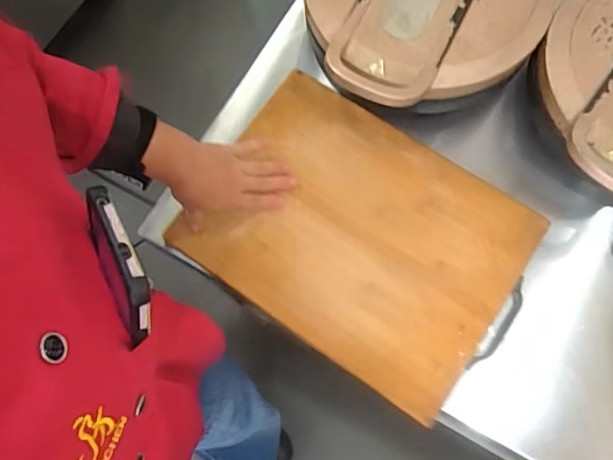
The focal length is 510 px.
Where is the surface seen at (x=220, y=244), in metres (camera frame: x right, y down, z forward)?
(-0.109, 0.018, 0.649)

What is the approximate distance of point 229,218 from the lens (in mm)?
651

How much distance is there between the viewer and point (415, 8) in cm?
63.5

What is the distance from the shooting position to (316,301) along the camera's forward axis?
0.64 meters

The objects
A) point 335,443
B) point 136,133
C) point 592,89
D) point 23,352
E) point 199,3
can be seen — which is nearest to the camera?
point 23,352

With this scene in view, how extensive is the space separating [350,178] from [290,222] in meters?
0.10

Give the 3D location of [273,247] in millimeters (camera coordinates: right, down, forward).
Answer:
(-42, 22, 649)

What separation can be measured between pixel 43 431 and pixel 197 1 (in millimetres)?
2132

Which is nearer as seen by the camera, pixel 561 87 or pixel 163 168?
pixel 163 168

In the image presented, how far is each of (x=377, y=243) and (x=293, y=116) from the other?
0.676ft

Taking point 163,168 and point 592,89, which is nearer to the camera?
point 163,168

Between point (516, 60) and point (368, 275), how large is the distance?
31.9 cm

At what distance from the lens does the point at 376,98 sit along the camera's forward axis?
1.938 ft

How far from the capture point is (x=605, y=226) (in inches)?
26.33

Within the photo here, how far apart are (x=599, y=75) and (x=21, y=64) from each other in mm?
616

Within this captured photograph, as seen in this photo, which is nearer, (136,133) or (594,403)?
(136,133)

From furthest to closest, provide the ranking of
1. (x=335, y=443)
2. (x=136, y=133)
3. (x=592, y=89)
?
(x=335, y=443), (x=592, y=89), (x=136, y=133)

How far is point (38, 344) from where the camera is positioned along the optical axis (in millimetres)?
229

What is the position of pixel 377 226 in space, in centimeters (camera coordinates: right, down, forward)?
(9.1, -0.4, 65.6)

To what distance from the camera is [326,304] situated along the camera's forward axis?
2.086 ft

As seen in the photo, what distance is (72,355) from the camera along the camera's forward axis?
0.804ft

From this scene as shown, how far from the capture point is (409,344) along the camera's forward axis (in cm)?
61.9

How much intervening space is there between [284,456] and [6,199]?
121.2 cm
